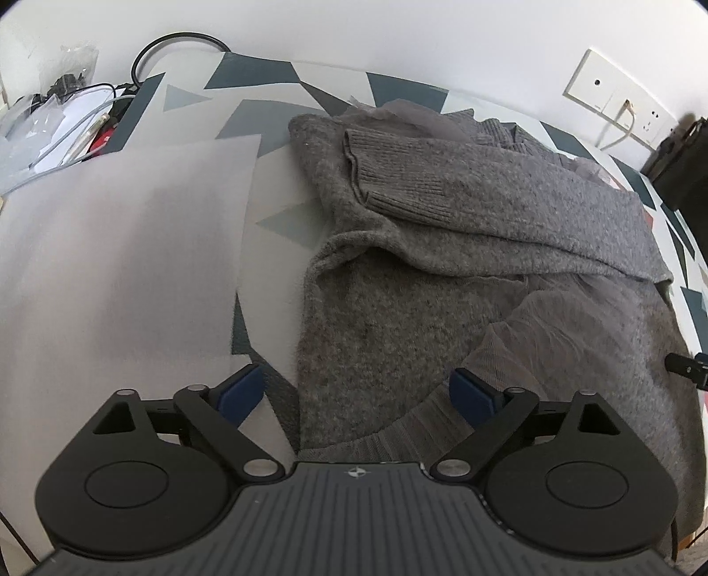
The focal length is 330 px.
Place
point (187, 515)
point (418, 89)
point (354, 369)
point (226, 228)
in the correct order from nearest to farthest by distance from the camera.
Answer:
point (187, 515) < point (354, 369) < point (226, 228) < point (418, 89)

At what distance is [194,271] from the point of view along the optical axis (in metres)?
0.18

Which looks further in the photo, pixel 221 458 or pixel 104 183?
pixel 104 183

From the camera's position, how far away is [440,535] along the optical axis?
41 millimetres

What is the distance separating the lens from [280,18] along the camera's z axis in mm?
283

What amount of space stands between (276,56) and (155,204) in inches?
10.63

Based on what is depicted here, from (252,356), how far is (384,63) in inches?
15.24

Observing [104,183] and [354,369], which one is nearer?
[354,369]

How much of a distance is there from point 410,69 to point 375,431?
16.54 inches

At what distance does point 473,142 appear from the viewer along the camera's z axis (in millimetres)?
265

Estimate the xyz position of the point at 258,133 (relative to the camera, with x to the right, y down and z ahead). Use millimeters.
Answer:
(-84, -138, 252)

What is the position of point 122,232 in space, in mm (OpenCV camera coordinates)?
(-164, -43, 186)

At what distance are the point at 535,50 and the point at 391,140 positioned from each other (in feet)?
1.03

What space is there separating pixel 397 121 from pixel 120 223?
240 mm

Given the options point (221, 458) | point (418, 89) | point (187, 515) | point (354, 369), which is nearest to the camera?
point (187, 515)

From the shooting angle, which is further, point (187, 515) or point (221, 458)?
point (221, 458)

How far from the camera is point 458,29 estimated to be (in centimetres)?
29.9

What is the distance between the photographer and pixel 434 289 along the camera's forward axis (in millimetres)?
197

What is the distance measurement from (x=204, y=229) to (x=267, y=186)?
5.6 centimetres

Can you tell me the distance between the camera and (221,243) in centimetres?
19.3

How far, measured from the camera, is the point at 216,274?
0.598 feet

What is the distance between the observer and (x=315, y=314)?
172 millimetres

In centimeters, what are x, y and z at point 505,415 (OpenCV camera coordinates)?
(4.1, 3.3, 7.9)
